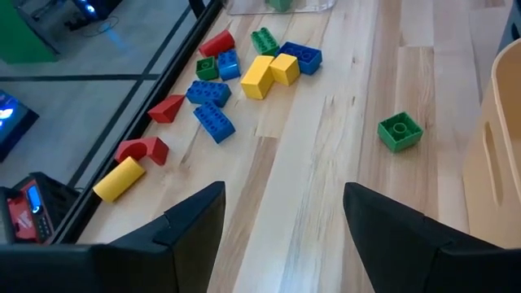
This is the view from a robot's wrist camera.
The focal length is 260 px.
On the horizontal axis of the image, the gripper is positioned relative to the green block at pixel column 400, row 133 on the left.
Compared with the red wedge-like block at pixel column 164, row 112, the jaws are further to the right in the image.
In the image, the sideways direction away from the blue block at pixel column 216, row 123 for the gripper is right.
Vertical direction in the photo, the blue block at pixel column 216, row 123 to the yellow oblong block at pixel column 125, row 174: down.
Since the yellow oblong block at pixel column 125, row 174 won't move, the blue block at pixel column 216, row 123 must go to the left in the image to meet it.
